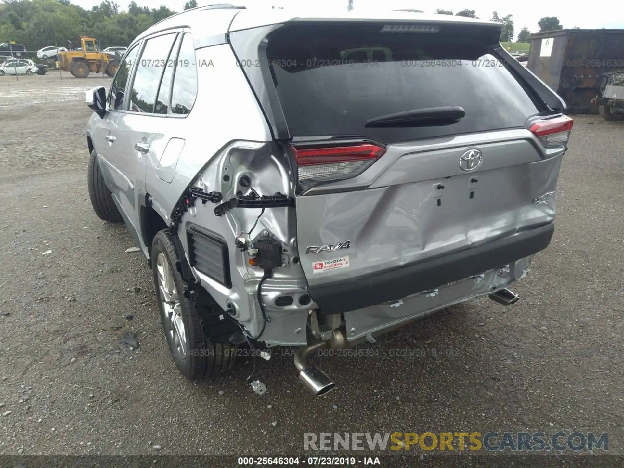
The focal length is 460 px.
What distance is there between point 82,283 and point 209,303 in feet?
7.08

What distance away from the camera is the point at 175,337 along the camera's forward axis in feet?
9.57

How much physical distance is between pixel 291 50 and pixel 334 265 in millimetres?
979

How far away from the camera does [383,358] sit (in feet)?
9.95

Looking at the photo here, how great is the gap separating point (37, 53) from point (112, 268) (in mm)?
47022

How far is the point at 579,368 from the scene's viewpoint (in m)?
2.85

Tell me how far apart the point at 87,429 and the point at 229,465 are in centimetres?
85

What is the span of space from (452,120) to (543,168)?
0.71 metres

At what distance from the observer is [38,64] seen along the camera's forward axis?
40250 millimetres

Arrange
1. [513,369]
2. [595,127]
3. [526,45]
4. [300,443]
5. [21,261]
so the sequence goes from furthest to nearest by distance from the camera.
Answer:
[526,45] > [595,127] > [21,261] > [513,369] > [300,443]

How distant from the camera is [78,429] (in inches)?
98.1

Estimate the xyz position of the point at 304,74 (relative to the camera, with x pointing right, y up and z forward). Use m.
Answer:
(-0.03, 0.72, 2.06)

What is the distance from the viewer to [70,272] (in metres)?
4.31

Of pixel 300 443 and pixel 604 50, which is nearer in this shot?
pixel 300 443

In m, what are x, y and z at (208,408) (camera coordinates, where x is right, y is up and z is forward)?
(-0.60, -1.00, 2.63)

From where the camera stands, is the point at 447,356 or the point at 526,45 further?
the point at 526,45

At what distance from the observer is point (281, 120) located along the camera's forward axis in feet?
6.10

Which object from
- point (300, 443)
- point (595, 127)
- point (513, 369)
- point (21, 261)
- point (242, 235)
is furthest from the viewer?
point (595, 127)

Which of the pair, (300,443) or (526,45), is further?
(526,45)

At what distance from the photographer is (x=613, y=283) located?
3822 millimetres

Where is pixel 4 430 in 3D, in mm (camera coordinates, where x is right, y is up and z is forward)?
(-1677, -1070, 2482)

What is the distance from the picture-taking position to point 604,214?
17.8 ft

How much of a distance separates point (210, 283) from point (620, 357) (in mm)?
2633
